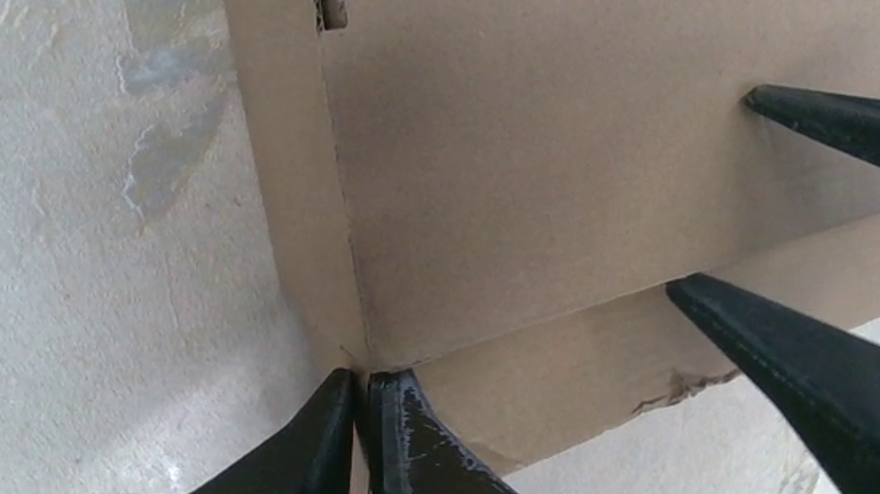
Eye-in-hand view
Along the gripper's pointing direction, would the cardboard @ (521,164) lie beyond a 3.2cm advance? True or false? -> False.
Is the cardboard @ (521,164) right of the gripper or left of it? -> Right.
